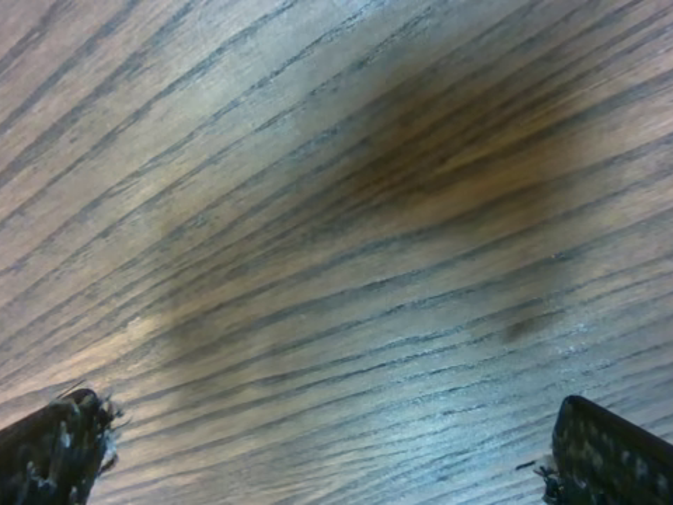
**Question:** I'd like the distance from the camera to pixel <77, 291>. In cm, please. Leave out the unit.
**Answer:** 12.7

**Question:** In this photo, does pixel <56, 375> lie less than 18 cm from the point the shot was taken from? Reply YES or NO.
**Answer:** YES

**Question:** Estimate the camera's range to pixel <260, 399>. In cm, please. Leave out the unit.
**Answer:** 13.1

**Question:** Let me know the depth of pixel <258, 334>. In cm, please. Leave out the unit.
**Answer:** 12.4

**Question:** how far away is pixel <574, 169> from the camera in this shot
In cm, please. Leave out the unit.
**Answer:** 9.8

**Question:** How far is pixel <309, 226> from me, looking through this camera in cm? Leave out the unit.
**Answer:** 11.1

